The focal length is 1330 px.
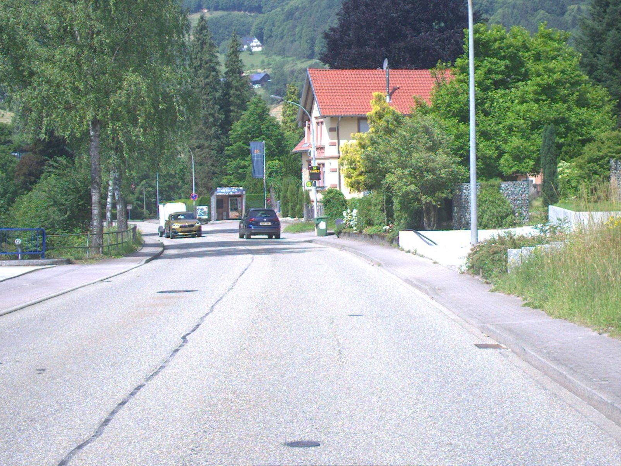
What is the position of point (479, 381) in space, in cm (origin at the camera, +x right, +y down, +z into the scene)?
(151, 132, 1189)

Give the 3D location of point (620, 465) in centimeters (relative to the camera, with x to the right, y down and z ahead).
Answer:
(189, 141, 809)

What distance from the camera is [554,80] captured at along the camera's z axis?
5461 centimetres

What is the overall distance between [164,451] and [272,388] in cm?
308

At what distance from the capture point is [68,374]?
1276cm

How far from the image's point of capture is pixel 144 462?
8103 mm

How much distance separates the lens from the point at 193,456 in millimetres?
8427

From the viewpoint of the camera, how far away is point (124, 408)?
10.4m

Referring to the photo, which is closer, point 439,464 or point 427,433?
point 439,464

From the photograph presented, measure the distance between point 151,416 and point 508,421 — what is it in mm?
2658

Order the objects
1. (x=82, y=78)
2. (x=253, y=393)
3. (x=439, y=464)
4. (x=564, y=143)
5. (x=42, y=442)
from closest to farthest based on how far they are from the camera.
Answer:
1. (x=439, y=464)
2. (x=42, y=442)
3. (x=253, y=393)
4. (x=82, y=78)
5. (x=564, y=143)

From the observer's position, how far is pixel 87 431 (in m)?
9.42

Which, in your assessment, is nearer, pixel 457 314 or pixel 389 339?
pixel 389 339

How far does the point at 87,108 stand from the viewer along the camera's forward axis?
4298 centimetres

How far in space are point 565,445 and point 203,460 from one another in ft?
7.84

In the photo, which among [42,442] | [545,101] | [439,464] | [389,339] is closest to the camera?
[439,464]

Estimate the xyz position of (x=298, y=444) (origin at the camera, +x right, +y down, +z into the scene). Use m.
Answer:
(-0.08, 1.39, 8.80)

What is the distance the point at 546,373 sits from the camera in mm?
12495

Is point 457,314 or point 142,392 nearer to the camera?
point 142,392

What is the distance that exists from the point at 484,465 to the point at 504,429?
1.37 meters

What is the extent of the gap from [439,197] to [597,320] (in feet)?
101

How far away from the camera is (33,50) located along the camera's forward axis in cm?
4249

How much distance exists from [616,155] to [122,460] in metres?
39.6
